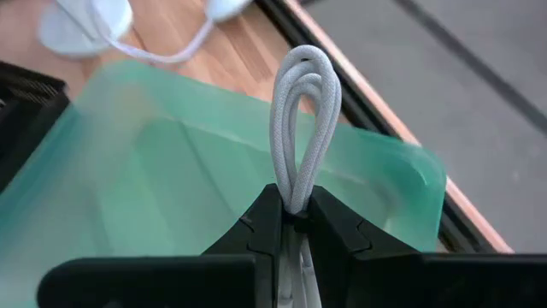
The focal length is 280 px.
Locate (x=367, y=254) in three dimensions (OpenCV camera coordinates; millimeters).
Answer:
(21, 22, 60)

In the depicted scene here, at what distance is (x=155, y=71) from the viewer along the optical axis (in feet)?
0.738

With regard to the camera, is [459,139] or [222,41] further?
[459,139]

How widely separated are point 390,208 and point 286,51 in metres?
0.186

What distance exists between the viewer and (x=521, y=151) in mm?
1016

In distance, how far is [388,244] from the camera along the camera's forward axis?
6.4cm

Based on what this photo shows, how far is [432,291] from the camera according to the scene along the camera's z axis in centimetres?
3.9

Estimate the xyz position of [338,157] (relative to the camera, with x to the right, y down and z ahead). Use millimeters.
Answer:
(57, 4, 236)

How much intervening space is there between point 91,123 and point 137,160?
49 millimetres

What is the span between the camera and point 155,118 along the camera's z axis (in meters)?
0.269

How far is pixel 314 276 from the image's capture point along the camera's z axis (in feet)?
0.309

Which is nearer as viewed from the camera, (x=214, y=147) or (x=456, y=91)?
(x=214, y=147)

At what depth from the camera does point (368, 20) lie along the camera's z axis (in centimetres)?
130.9

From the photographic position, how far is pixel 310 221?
3.73 inches

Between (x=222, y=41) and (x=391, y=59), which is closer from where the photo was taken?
(x=222, y=41)

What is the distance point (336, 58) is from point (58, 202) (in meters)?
0.285

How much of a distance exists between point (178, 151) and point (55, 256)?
4.95 inches

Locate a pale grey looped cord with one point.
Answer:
[304,111]
